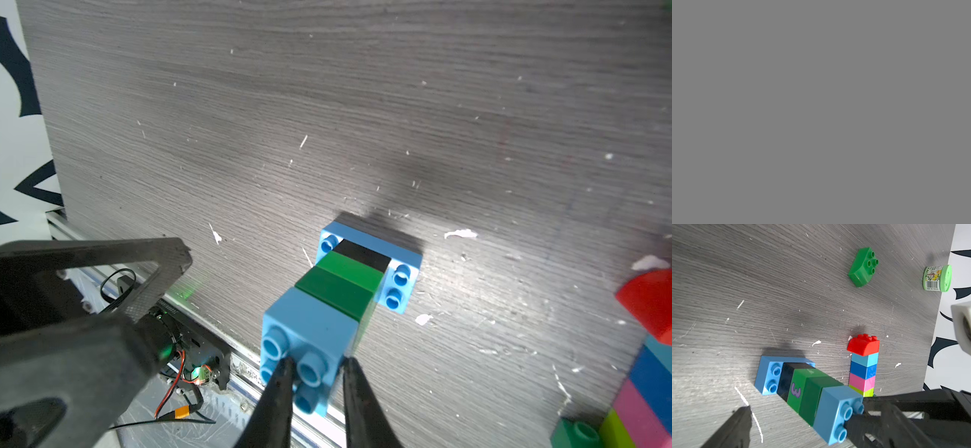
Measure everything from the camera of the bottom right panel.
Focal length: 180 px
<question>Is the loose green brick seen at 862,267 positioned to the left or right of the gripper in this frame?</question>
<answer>right</answer>
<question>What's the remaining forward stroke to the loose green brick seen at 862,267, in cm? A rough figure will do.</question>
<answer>20</answer>
